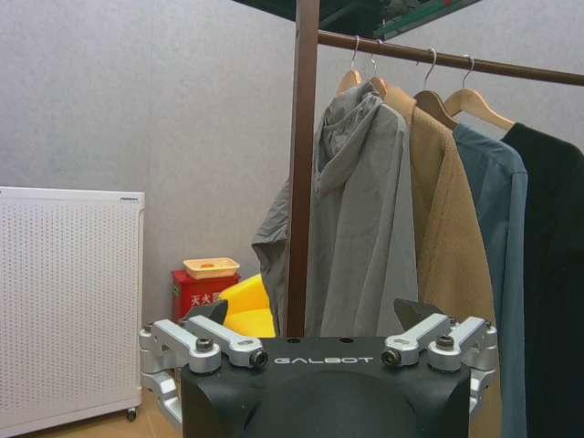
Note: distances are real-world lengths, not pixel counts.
As the crow flies, the spot at pixel (289, 301) to the spot at pixel (26, 41) is 1.8 meters.
The spot at pixel (27, 411) has a depth from the camera of 1.5 meters.
The spot at pixel (378, 131) has a depth from the camera of 0.6 meters.
The camera is separated from the spot at pixel (221, 109) by 2.1 meters.
The distance from the camera to the spot at pixel (26, 41) comes out to 1.6 meters.
